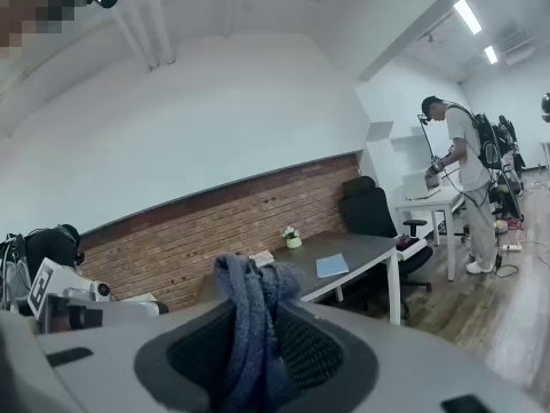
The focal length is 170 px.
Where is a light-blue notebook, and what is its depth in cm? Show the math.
Location: (333, 267)
Edge pixels: (316, 270), (345, 262)
Span in pixels = sqrt((345 - 316)**2 + (270 - 262)**2) = 30 px
True span ~ 15.2 cm
Distance from the camera = focal length * true span / span in pixels = 170 * 15.2 / 30 = 86.1 cm
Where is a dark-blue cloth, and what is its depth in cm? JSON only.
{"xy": [249, 340], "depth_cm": 9.4}
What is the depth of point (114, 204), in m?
1.140
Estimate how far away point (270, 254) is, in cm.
132.6
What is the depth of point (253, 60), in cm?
137.9
